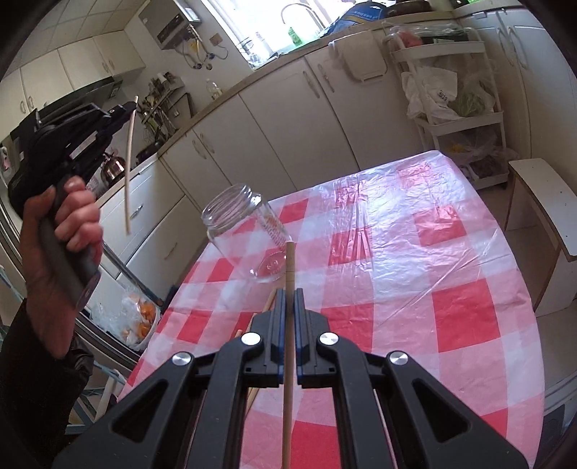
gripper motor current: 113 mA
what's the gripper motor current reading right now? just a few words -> it's 113 mA
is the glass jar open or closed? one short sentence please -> the glass jar is open.
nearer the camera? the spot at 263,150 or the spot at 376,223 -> The spot at 376,223.
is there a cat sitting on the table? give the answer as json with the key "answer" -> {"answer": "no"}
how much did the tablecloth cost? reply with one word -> unknown
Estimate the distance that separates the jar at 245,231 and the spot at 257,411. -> 19.2 centimeters.
